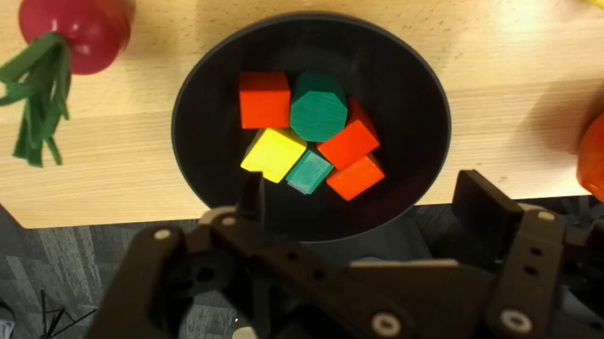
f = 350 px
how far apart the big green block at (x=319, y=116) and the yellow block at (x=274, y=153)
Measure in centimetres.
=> 4.5cm
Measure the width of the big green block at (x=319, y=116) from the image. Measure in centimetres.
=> 3.6cm
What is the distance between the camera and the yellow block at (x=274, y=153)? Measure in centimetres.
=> 24.7cm
